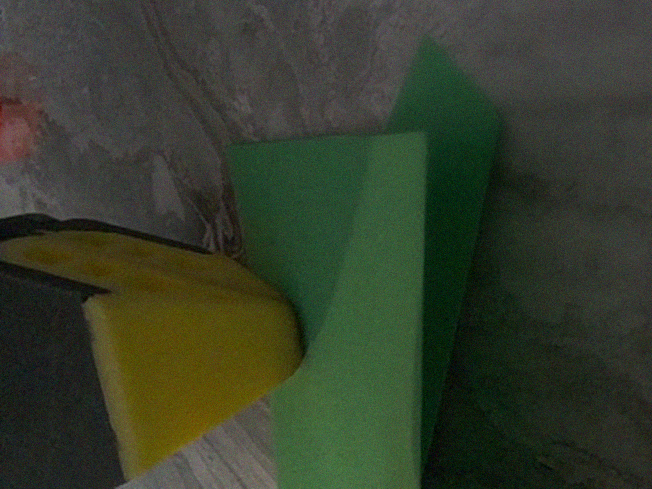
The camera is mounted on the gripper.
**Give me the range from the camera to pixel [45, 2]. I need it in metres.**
Depth: 0.254 m.

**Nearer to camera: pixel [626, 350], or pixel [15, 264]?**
Pixel [626, 350], by the look of it.

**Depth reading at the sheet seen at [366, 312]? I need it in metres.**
Its depth is about 0.117 m.

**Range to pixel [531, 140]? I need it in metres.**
Depth: 0.086 m.

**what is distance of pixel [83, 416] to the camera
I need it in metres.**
The depth is 0.127 m.

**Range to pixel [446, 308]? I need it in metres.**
0.104 m or so.

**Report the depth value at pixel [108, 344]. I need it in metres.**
Roughly 0.122 m from the viewpoint.

